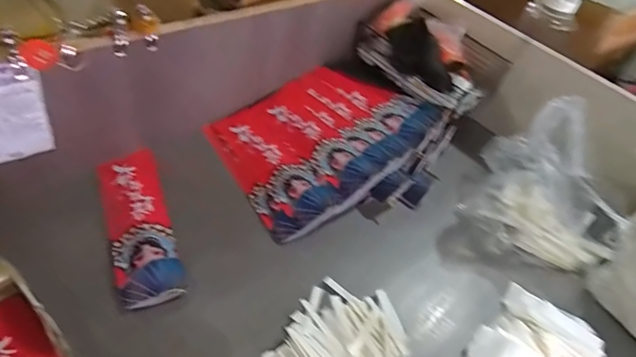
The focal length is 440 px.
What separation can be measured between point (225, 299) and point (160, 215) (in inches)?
6.42

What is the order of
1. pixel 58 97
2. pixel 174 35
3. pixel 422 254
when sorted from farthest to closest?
pixel 422 254 > pixel 174 35 > pixel 58 97

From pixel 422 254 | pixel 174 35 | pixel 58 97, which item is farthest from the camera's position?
pixel 422 254

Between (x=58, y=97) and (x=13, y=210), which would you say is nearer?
(x=58, y=97)

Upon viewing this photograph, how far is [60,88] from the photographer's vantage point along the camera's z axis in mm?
542

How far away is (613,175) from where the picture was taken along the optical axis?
29.97 inches

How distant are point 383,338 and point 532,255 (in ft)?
1.061

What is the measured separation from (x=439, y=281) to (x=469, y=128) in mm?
385

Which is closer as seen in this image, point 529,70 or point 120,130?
point 120,130

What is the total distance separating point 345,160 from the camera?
0.714 meters

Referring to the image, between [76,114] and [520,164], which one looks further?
[520,164]

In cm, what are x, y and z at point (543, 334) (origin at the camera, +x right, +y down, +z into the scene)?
(27.7, 19.1, 53.6)

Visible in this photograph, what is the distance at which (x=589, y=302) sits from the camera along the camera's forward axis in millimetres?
680

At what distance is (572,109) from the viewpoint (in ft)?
2.129

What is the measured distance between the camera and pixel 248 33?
0.674 meters

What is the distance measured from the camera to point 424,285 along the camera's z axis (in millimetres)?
651

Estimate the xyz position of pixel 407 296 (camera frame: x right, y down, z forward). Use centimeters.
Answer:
(13.1, 17.3, 63.6)

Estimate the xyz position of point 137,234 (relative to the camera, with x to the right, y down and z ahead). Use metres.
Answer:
(-0.247, 0.076, 0.597)

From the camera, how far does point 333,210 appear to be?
2.192ft

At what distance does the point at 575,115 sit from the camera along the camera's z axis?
65.0 centimetres

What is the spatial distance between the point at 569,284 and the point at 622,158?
0.244m

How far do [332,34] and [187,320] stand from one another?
22.15 inches

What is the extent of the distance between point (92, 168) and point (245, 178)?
228mm
